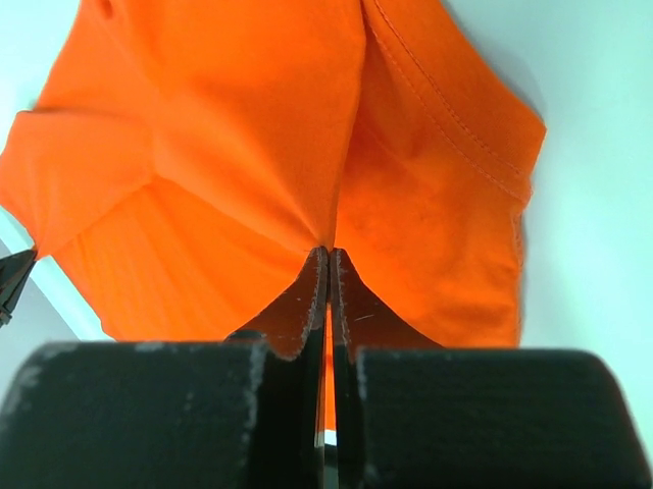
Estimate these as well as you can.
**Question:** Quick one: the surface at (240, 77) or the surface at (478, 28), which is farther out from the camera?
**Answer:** The surface at (240, 77) is further.

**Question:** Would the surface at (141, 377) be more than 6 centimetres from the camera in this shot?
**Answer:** no

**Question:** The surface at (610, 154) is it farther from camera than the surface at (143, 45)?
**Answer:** no

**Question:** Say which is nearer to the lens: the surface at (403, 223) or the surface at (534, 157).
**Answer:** Pretty sure it's the surface at (534, 157).

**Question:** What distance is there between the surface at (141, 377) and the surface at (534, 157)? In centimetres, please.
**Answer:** Best guess: 18.8 centimetres.

